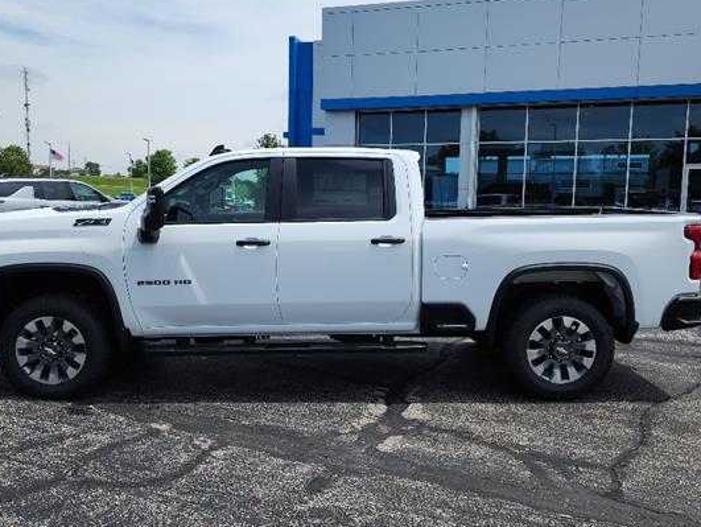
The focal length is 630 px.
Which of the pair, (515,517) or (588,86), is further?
(588,86)

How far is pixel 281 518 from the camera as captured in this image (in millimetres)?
3185

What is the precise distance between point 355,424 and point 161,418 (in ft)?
4.69

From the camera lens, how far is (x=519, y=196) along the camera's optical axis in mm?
20085

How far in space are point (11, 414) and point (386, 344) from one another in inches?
114

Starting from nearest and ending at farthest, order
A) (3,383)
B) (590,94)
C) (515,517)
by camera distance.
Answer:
(515,517), (3,383), (590,94)

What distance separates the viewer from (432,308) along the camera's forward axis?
16.1ft

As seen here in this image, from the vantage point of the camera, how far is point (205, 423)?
4.50m

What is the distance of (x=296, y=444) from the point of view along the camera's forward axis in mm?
4143

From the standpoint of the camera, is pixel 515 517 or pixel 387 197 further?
pixel 387 197

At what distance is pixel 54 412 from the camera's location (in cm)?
466

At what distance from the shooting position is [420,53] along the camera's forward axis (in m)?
19.9

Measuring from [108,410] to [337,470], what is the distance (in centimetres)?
204

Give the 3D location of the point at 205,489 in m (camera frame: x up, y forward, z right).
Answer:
(-1.26, 3.49, -0.81)

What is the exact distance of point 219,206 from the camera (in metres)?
4.90

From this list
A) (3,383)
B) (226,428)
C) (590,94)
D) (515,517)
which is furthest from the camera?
(590,94)

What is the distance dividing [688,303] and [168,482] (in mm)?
3996

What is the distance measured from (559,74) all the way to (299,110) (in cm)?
996

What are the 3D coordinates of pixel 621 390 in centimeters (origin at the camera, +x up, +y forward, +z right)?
(-108, 549, 231)

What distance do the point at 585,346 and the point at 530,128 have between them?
1603 cm

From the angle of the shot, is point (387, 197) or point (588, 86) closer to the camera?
point (387, 197)

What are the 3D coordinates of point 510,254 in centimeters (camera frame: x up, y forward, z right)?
(7, 485, 122)

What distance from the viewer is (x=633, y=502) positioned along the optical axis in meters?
3.45
